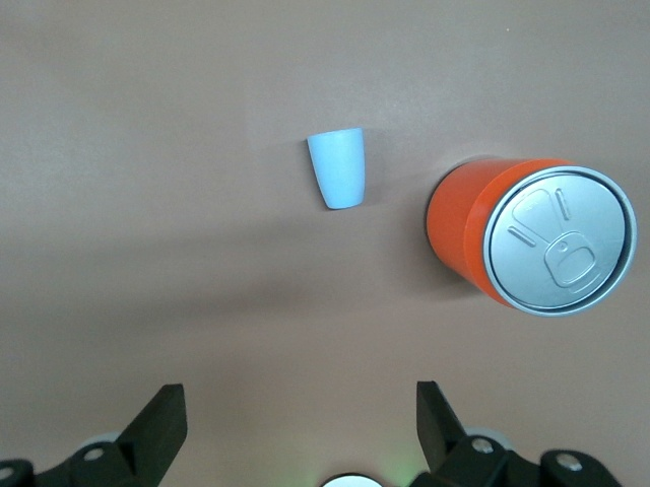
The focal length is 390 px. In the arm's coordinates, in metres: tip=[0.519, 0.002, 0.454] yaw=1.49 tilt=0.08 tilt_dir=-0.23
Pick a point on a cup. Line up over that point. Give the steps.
Cup: at (335, 151)
Where the gripper would land: (320, 227)
Offset right in the image ≈ 0.023 m
Offset up in the image ≈ 0.112 m
Image right, in the arm's axes = (cos(yaw), sin(yaw)) = (cos(1.49), sin(1.49)) = (0.081, 0.997)
Image up, in the arm's axes = (-sin(yaw), cos(yaw)) = (-0.997, 0.081)
Move = offset right × image right + offset up × image up = 0.023 × (0.081, 0.997) + 0.112 × (-0.997, 0.081) = (-0.110, 0.032) m
Goal = tip + move = (0.519, 0.002) + (-0.110, 0.032) = (0.409, 0.034) m
Length of the move = √((-0.110)² + 0.032²) = 0.115 m
Lined up before moving (within 0.02 m)? 0.115 ≥ 0.02, so no
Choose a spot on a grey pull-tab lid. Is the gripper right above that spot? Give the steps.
Grey pull-tab lid: at (561, 232)
Where the gripper would land: (320, 227)
Offset right in the image ≈ 0.258 m
Offset up in the image ≈ 0.021 m
Image right, in the arm's axes = (cos(yaw), sin(yaw)) = (cos(1.49), sin(1.49)) = (0.081, 0.997)
Image up, in the arm's axes = (-sin(yaw), cos(yaw)) = (-0.997, 0.081)
Move = offset right × image right + offset up × image up = 0.258 × (0.081, 0.997) + 0.021 × (-0.997, 0.081) = (0.000, 0.259) m
Goal = tip + move = (0.519, 0.002) + (0.000, 0.259) = (0.519, 0.261) m
Length of the move = √(0.000² + 0.259²) = 0.259 m
Lined up (within 0.02 m)? 0.259 ≥ 0.02, so no
